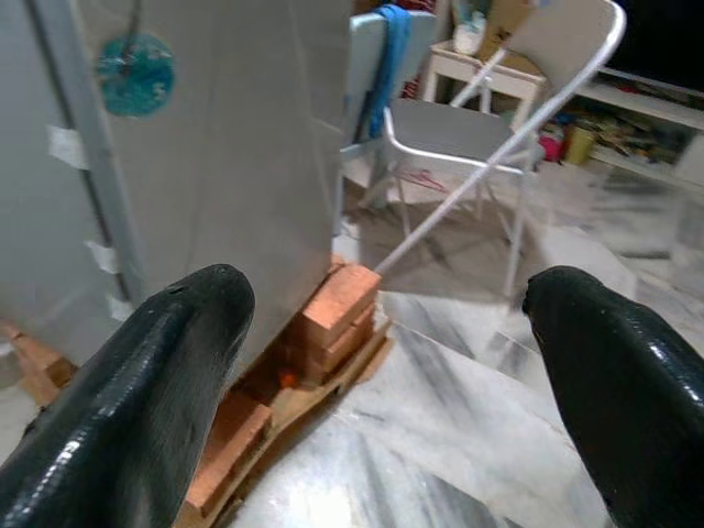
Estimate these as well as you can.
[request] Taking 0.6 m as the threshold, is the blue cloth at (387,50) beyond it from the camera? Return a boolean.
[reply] True
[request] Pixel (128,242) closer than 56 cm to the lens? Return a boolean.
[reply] True
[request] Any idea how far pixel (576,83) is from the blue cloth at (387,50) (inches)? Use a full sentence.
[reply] The Euclidean distance from pixel (576,83) to the blue cloth at (387,50) measures 17.8 in.
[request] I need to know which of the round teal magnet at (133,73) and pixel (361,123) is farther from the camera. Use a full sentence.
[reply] Checking the round teal magnet at (133,73) against pixel (361,123), the farther from the camera turns out to be pixel (361,123).
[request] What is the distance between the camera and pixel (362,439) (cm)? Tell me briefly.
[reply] Pixel (362,439) appears at a camera distance of 88.5 cm.
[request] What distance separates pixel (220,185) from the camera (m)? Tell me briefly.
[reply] In camera coordinates, pixel (220,185) has a depth of 0.505 m.
